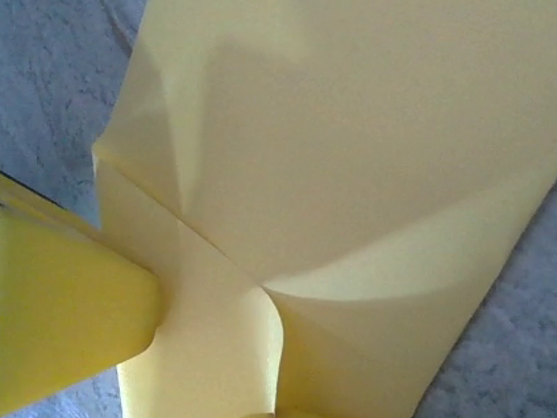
Input: Figure out the depth difference between point (87, 164) and the closer point (219, 290)
I need it in inches.
Output: 1 in
Input: Distance between point (397, 398) and point (87, 164) please
I need it in inches.
Output: 4 in
Input: What's the camera depth reading for point (397, 398) (inches)?
Output: 3 in
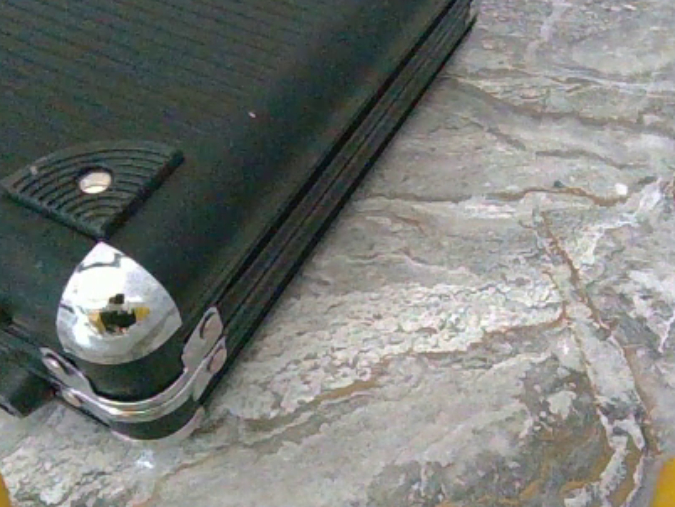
Input: Distance between point (204, 177) and point (630, 398) please
I need it in inches.
Output: 5 in
Input: What's the camera depth reading for point (622, 324) (inches)?
Output: 7 in
